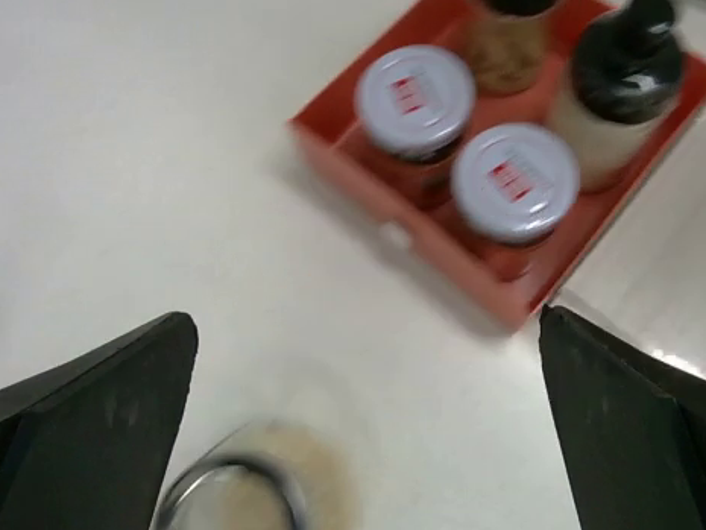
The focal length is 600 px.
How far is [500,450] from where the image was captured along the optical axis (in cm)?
35.1

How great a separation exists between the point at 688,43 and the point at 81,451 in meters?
0.463

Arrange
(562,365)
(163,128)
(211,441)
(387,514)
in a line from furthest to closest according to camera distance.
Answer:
(163,128), (211,441), (387,514), (562,365)

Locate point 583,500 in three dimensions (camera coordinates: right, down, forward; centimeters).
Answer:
(4.5, 4.6, 11.7)

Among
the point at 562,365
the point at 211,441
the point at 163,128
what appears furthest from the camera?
the point at 163,128

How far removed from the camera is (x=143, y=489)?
0.122 m

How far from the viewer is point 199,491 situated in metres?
0.267

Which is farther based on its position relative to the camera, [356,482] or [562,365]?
[356,482]

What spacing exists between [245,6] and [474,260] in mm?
290

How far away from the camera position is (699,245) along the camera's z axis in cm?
37.0

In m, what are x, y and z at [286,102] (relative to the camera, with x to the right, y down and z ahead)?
(-0.048, -0.118, 0.435)

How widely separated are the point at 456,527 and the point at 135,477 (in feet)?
0.882

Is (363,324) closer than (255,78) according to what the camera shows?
Yes

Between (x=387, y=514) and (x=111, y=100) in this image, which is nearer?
(x=387, y=514)

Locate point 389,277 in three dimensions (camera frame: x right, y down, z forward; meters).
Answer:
(0.024, 0.008, 0.389)

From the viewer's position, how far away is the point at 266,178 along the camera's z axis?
0.420 metres

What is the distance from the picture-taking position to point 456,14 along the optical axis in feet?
1.397

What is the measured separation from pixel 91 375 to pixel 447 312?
294mm

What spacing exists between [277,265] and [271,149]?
3.36 inches

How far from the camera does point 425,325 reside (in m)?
0.378

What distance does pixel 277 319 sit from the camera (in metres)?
0.391

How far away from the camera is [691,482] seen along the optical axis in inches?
2.91

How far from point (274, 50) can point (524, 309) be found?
27.5 cm
